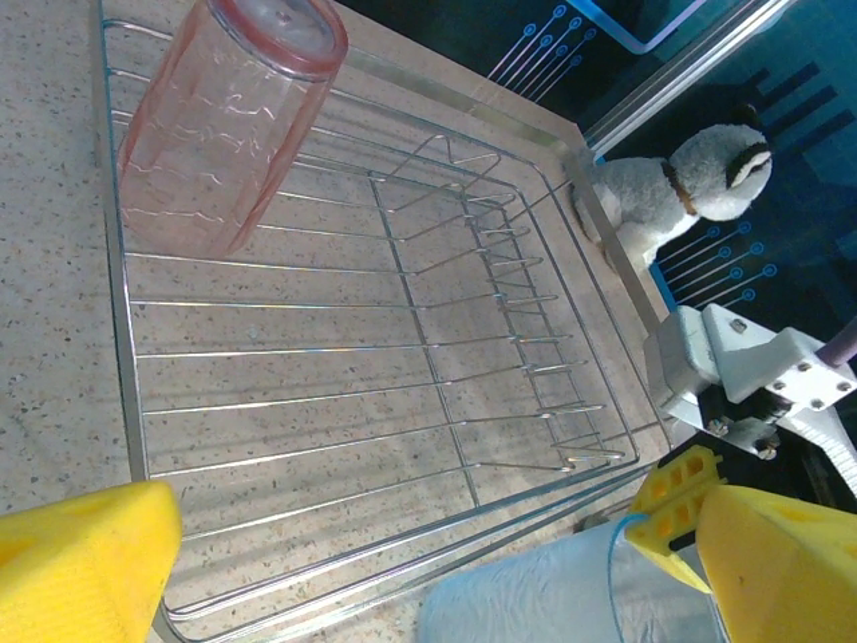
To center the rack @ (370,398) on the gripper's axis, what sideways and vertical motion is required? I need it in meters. left 0.046 m / down 0.139 m
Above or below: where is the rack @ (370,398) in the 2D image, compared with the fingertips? above
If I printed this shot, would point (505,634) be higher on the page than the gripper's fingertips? no
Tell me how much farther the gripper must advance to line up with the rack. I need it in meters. 0.229 m
